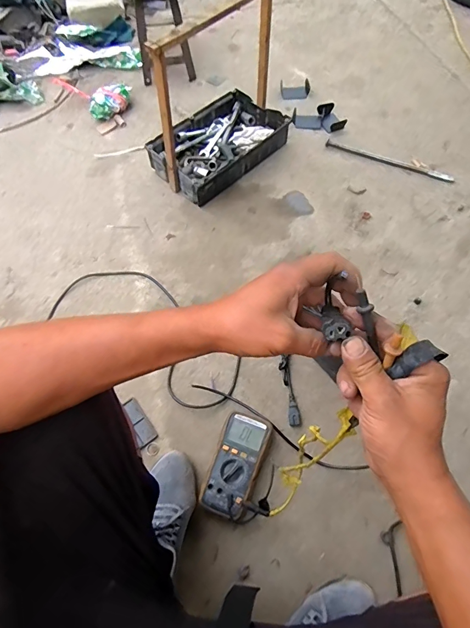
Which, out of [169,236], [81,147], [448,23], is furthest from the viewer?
[448,23]

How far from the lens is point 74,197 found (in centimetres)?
102.7

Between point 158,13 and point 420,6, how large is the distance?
927 mm

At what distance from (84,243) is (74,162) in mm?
308

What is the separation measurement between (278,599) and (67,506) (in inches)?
18.11

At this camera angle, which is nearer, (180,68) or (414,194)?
(414,194)

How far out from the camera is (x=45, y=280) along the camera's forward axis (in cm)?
89.9

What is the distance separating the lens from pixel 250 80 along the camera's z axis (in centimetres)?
125.0

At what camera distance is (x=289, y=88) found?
118.4 centimetres

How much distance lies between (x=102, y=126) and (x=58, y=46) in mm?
430

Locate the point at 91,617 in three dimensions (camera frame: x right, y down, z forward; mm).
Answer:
(-130, 275, 349)

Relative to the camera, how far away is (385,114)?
1.117 meters

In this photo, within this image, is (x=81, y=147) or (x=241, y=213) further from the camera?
(x=81, y=147)

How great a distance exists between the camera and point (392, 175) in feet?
3.347

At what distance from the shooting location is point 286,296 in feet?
1.060

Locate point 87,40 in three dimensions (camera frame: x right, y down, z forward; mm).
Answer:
(-505, -930, 1315)

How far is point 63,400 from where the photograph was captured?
317mm

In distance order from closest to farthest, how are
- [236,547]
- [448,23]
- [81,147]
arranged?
1. [236,547]
2. [81,147]
3. [448,23]

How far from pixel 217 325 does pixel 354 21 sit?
4.862 ft

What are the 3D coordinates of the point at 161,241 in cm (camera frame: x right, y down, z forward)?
(-18.1, -17.8, 95.1)

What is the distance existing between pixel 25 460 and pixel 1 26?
158.1 cm

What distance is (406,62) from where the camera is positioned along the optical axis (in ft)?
3.998

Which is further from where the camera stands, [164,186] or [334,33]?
[334,33]
